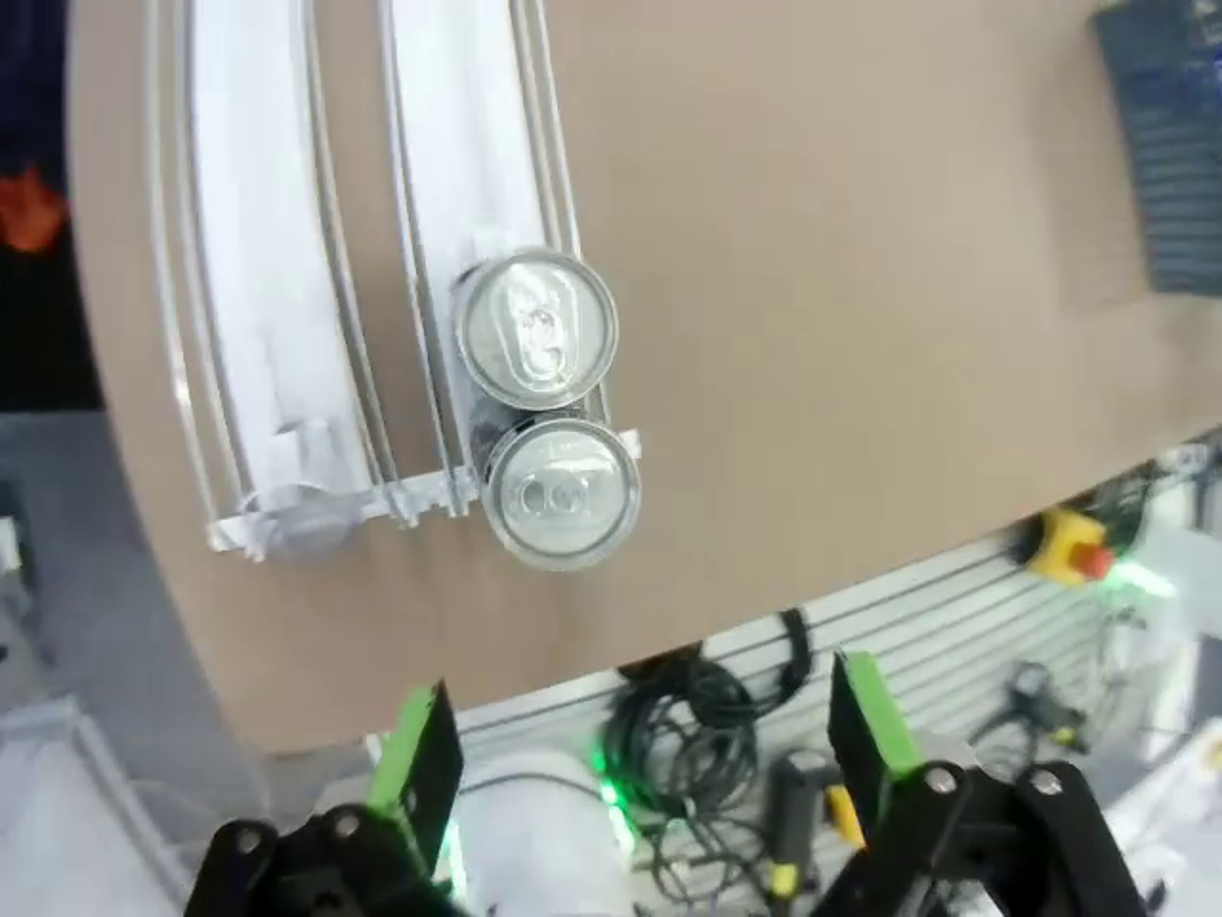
Prompt: Set the gripper width for the can at (537,323): how wide is it?
Response: 0.05m

